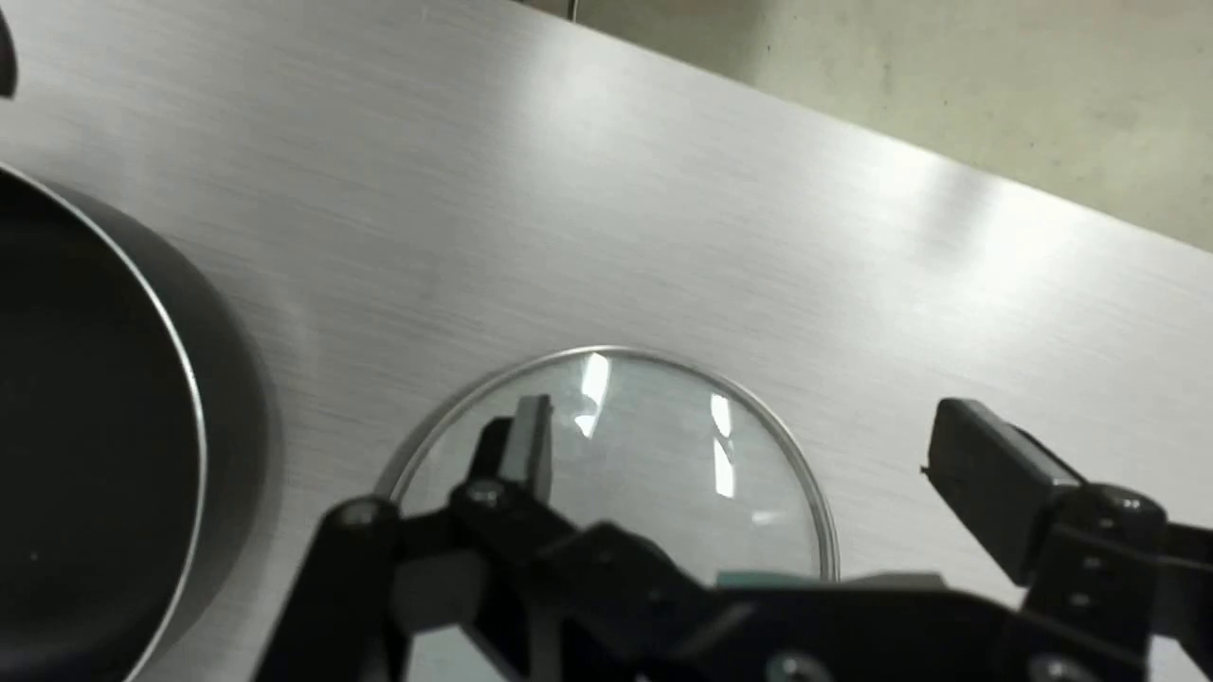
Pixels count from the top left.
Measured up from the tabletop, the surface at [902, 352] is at 0.0 cm.
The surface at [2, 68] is 7.0 cm above the tabletop.
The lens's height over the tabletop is 37.5 cm.
